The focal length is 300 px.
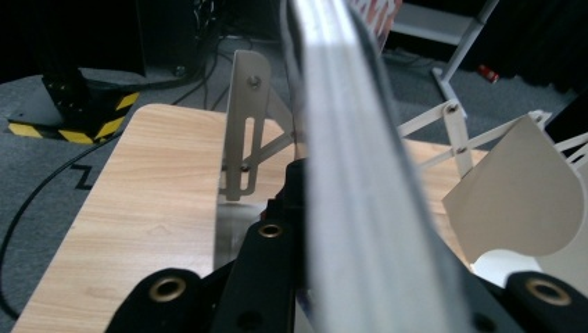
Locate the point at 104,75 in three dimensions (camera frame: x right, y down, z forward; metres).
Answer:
(-0.841, -0.406, 1.325)

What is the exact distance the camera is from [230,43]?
1713 millimetres

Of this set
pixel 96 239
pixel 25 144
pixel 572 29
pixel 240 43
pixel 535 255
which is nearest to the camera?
pixel 535 255

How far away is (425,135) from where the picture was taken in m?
1.36

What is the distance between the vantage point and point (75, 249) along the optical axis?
25.8 cm

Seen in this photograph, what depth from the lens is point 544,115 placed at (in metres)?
0.25

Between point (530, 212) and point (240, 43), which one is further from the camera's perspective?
point (240, 43)

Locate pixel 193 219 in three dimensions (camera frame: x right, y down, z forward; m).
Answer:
(-0.099, 0.052, 0.295)

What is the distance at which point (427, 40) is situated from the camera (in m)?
2.02

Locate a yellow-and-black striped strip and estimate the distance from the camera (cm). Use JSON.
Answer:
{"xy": [75, 135], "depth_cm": 109.0}

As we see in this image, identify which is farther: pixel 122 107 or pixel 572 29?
pixel 572 29

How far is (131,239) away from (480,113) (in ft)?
6.40

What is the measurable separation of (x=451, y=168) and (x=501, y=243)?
0.549 ft

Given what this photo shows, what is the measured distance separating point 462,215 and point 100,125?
1.24m

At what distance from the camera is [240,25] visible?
185.0cm

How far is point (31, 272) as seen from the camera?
0.79 meters

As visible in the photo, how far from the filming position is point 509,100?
1.90 meters

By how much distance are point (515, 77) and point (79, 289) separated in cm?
272.9
